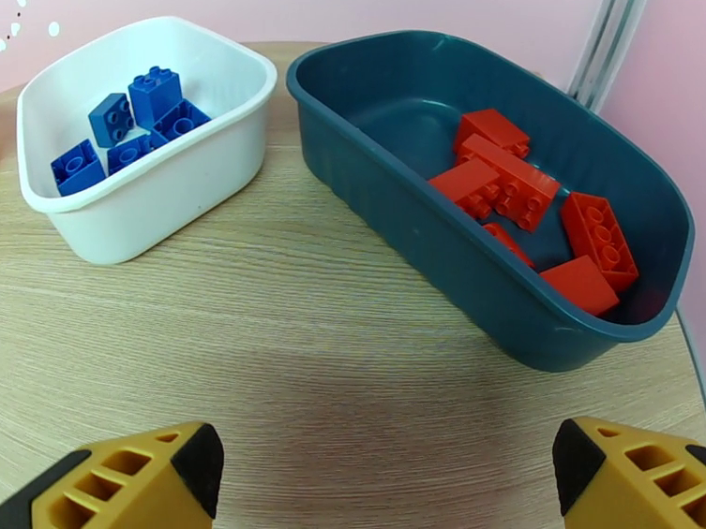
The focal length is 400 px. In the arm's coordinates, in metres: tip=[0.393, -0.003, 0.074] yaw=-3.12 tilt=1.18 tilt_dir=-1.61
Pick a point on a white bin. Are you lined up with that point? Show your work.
White bin: pixel (163, 195)
Spot straight below the gripper: (365, 482)
Error right in the picture: about -0.106 m
Error up in the picture: about 0.111 m
Picture right, in the arm's axes = (cos(yaw), sin(yaw)) = (cos(-3.12), sin(-3.12)) = (-1.000, -0.022)
Picture up, in the arm's axes = (-sin(yaw), cos(yaw)) = (0.022, -1.000)
Move = error right * picture right + error up * picture up = -0.106 * (-1.000, -0.022) + 0.111 * (0.022, -1.000) = (0.108, -0.109) m
New position = tip + move = (0.393, -0.003) + (0.108, -0.109) = (0.501, -0.112) m
Distance to move = sqrt(0.108^2 + (-0.109)^2) = 0.153 m
Lined up (within 0.02 m)? 0.153 >= 0.02, so no
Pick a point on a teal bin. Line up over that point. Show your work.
Teal bin: pixel (417, 223)
Spot straight below the gripper: (365, 482)
Error right in the picture: about 0.016 m
Error up in the picture: about 0.100 m
Picture right, in the arm's axes = (cos(yaw), sin(yaw)) = (cos(-3.12), sin(-3.12)) = (-1.000, -0.022)
Picture up, in the arm's axes = (-sin(yaw), cos(yaw)) = (0.022, -1.000)
Move = error right * picture right + error up * picture up = 0.016 * (-1.000, -0.022) + 0.100 * (0.022, -1.000) = (-0.014, -0.100) m
New position = tip + move = (0.393, -0.003) + (-0.014, -0.100) = (0.379, -0.103) m
Distance to move = sqrt((-0.014)^2 + (-0.100)^2) = 0.101 m
Lined up before moving (within 0.02 m)? 0.101 >= 0.02, so no
